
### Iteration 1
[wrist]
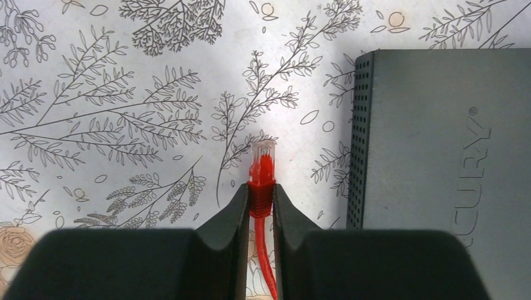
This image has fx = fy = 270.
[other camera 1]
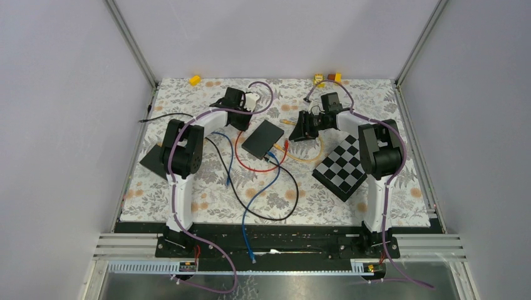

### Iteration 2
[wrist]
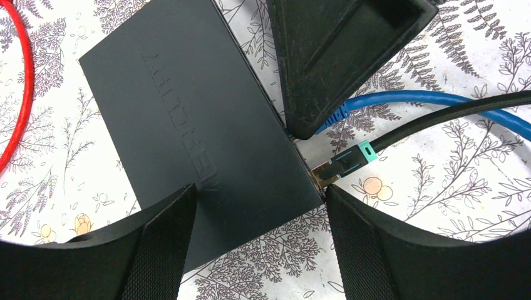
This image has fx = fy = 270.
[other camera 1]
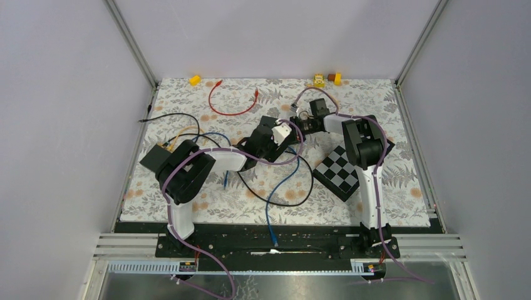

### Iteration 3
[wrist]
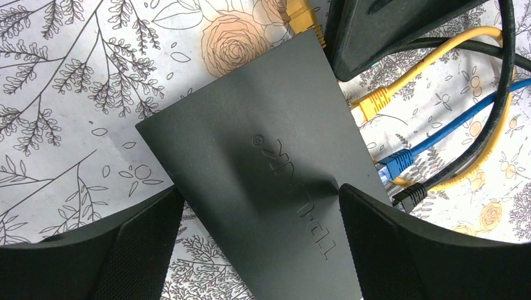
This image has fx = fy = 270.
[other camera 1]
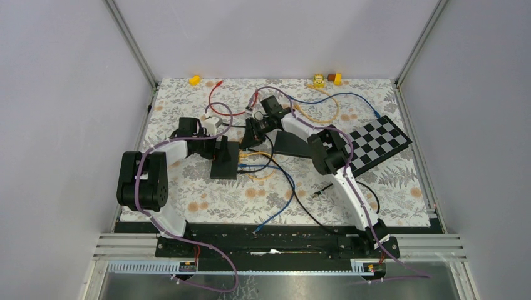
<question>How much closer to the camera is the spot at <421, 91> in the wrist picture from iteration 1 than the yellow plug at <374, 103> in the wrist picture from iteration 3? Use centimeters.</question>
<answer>4.6 centimeters</answer>
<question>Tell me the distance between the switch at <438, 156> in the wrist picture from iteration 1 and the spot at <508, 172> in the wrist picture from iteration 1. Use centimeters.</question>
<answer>3.4 centimeters</answer>
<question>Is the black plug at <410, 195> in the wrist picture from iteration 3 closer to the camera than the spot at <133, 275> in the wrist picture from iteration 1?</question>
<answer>No</answer>
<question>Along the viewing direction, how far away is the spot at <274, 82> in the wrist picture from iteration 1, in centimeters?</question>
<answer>14.1 centimeters</answer>
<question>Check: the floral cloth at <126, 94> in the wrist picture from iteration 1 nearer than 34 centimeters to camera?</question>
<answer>Yes</answer>
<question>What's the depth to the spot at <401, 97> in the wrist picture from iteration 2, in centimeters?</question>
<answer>14.4 centimeters</answer>
